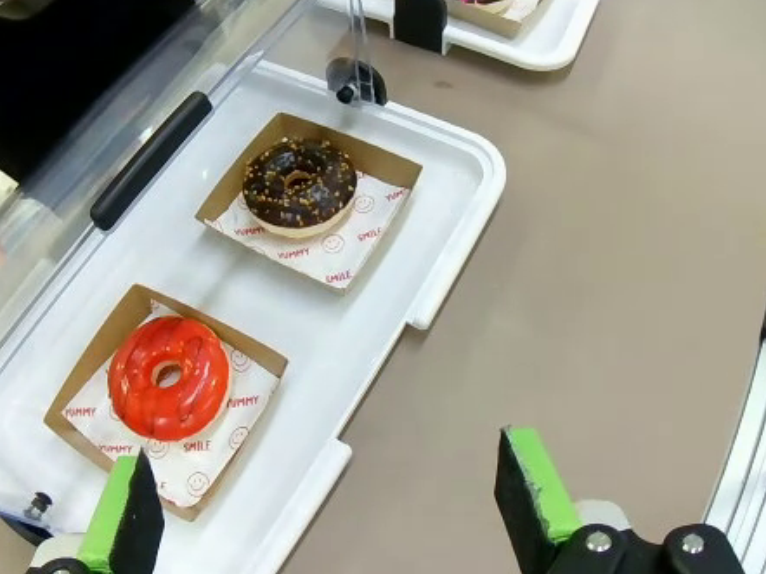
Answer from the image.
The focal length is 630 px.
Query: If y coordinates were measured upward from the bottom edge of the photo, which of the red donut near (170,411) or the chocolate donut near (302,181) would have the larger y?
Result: the chocolate donut
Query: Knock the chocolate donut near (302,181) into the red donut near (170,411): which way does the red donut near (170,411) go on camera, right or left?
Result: left
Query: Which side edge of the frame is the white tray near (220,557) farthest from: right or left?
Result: right
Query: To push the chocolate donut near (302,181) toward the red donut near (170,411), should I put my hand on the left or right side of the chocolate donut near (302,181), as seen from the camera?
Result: right
